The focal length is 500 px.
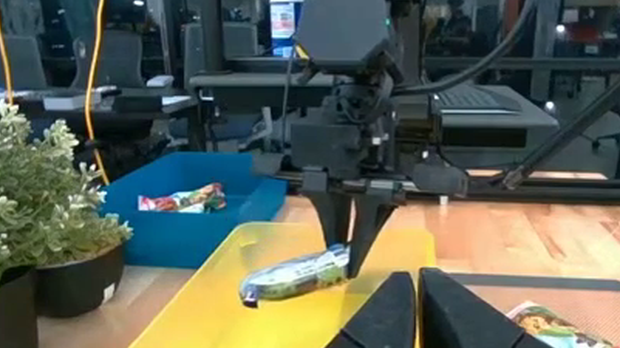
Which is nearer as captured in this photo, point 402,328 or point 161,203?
point 402,328

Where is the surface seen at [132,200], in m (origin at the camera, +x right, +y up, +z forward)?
(-0.231, -0.036, 0.678)

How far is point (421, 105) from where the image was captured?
386 mm

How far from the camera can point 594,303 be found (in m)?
0.444

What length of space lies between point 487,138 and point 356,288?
63.8 cm

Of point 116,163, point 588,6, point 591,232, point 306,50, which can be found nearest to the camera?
point 306,50

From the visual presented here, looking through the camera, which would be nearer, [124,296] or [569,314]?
[569,314]

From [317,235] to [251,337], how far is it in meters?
0.117

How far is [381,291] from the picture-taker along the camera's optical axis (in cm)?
9.1

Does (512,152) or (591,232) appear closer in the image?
(591,232)

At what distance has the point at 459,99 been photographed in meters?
1.229

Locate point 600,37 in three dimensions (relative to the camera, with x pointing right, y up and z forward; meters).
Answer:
(1.654, 0.777, 2.738)

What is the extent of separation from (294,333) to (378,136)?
18.2 cm

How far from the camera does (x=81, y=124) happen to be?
214.8 cm

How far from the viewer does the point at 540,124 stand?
0.978 metres

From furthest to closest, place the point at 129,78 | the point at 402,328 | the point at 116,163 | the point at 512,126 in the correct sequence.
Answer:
the point at 129,78 → the point at 116,163 → the point at 512,126 → the point at 402,328

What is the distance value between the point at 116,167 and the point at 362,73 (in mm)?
2163

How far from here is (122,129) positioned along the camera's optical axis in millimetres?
2255

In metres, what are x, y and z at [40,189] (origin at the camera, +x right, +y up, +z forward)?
(-0.190, -0.012, 0.373)

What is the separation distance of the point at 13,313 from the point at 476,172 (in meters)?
0.649

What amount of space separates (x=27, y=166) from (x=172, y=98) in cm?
206.4

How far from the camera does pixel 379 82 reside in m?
0.354

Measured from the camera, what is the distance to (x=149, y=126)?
231.1 cm
